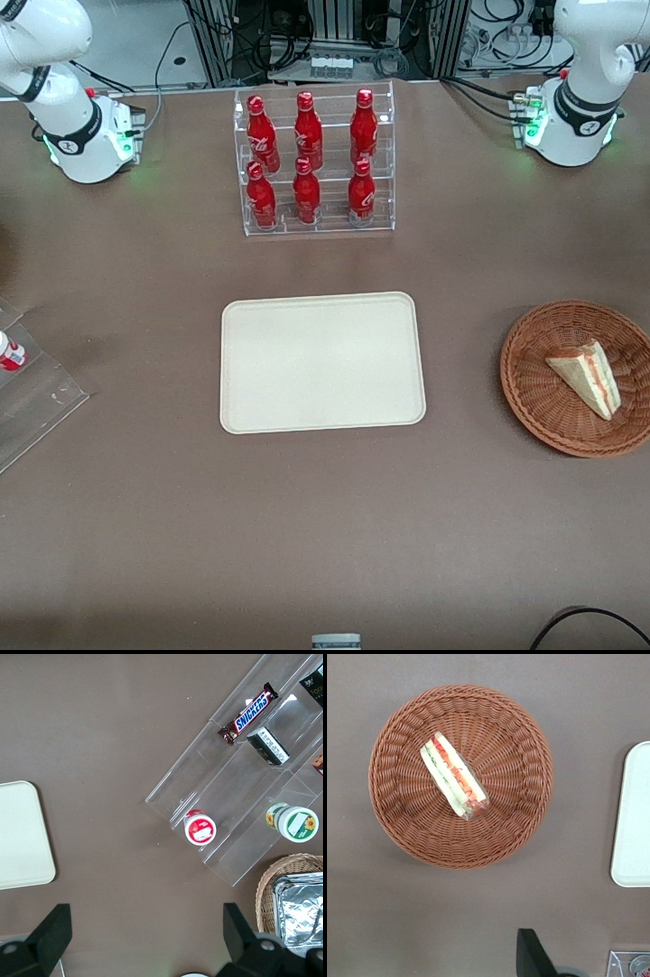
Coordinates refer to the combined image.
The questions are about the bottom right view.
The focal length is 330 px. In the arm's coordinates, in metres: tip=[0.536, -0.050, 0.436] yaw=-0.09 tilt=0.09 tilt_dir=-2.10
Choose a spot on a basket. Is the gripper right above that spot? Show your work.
Basket: at (513, 828)
Going straight down, the gripper lands at: (448, 798)
Offset right in the image ≈ 0.111 m
Offset up in the image ≈ -0.049 m
Image right, in the arm's axes = (cos(yaw), sin(yaw)) = (cos(-0.09), sin(-0.09)) = (0.996, -0.090)
Image up, in the arm's axes = (-sin(yaw), cos(yaw)) = (0.090, 0.996)
Move = offset right · image right + offset up · image up = 0.111 · (0.996, -0.090) + (-0.049) · (0.090, 0.996) = (0.106, -0.059) m
Goal = tip + move = (0.536, -0.050) + (0.106, -0.059) = (0.642, -0.109) m
Distance to move = √(0.106² + (-0.059)²) = 0.121 m
Lined up (within 0.02 m)? 0.121 ≥ 0.02, so no
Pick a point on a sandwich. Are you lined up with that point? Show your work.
Sandwich: at (453, 774)
Going straight down, the gripper lands at: (448, 798)
Offset right in the image ≈ 0.011 m
Offset up in the image ≈ 0.048 m
Image right, in the arm's axes = (cos(yaw), sin(yaw)) = (cos(-0.09), sin(-0.09)) = (0.996, -0.090)
Image up, in the arm's axes = (-sin(yaw), cos(yaw)) = (0.090, 0.996)
Move = offset right · image right + offset up · image up = 0.011 · (0.996, -0.090) + 0.048 · (0.090, 0.996) = (0.015, 0.047) m
Goal = tip + move = (0.536, -0.050) + (0.015, 0.047) = (0.551, -0.003) m
Distance to move = √(0.015² + 0.047²) = 0.049 m
Lined up (within 0.02 m)? 0.049 ≥ 0.02, so no
